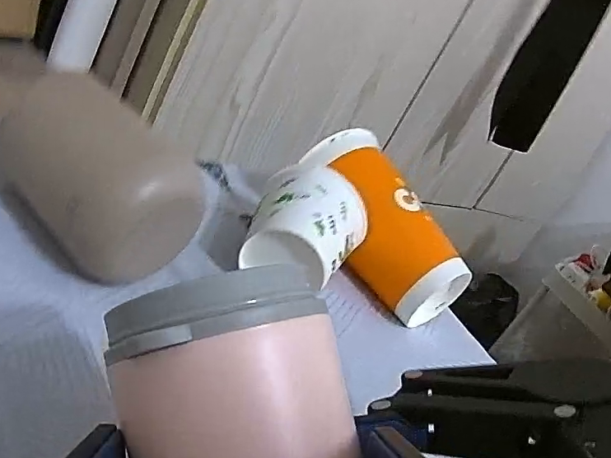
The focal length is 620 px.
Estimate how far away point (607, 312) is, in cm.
96.1
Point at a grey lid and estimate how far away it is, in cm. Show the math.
Location: (230, 301)
Opposite edges: (107, 332), (311, 284)
Span in the image = sqrt((311 - 107)**2 + (332 - 284)**2) = 210 px
True span ~ 5.2 cm
Depth = focal length * true span / span in the image = 620 * 5.2 / 210 = 15.4 cm
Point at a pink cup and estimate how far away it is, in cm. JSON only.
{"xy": [226, 371], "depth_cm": 13.7}
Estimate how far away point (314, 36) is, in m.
0.706
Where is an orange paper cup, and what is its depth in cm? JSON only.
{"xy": [408, 260], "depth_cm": 40.3}
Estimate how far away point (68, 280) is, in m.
0.306
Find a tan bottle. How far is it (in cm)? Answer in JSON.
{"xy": [116, 193], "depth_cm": 27.7}
